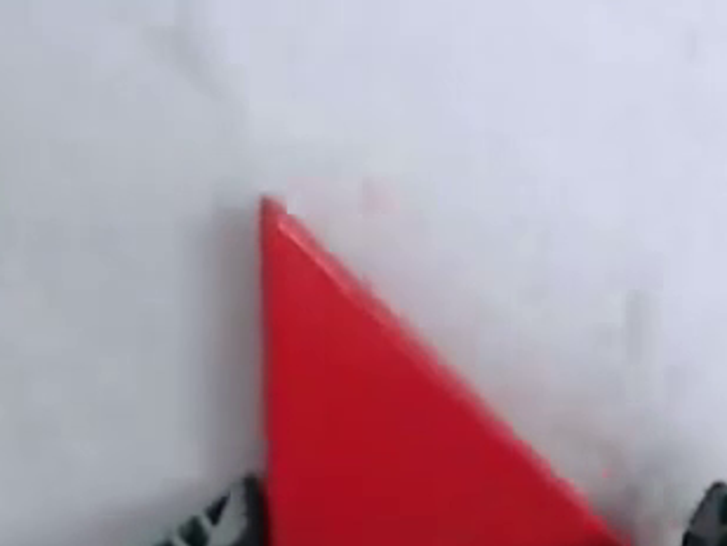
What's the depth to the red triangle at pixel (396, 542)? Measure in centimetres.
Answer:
11.8
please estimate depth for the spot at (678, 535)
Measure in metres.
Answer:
0.126
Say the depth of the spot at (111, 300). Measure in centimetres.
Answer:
11.1
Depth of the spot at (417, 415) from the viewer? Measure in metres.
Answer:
0.115
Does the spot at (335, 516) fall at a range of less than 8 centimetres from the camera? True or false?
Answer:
false
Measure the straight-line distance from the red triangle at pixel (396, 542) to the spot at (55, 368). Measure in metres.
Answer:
0.042
